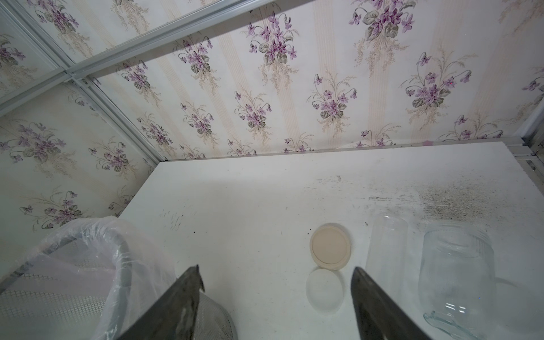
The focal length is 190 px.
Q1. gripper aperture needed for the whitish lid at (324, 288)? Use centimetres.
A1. 6.6

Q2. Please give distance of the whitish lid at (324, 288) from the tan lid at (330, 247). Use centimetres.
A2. 7.2

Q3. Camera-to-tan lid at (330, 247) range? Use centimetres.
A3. 39.5

